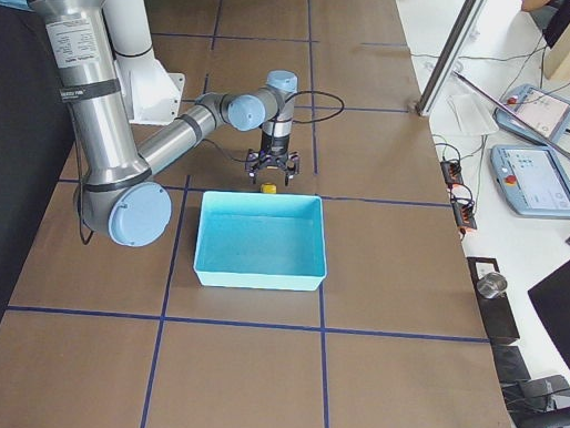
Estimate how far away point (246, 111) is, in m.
0.905
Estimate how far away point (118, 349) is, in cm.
98.0
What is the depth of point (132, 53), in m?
1.273
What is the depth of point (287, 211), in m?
1.178
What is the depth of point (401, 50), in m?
1.650
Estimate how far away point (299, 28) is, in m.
1.767
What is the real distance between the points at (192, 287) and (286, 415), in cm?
37.5
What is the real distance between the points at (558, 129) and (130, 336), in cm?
163.8
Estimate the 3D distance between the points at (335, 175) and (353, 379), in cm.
60.4
